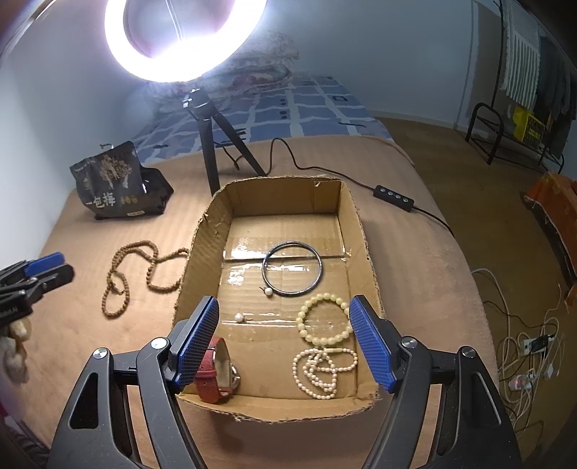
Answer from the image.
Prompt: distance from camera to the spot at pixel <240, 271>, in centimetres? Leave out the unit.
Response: 26.7

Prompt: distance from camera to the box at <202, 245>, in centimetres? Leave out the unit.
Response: 24.1

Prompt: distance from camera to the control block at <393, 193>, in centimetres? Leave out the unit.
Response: 32.3

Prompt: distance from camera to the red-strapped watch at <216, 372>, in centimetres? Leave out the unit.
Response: 14.5

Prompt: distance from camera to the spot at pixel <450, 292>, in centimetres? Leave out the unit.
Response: 22.2

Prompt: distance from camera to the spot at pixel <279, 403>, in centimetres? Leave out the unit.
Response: 15.9

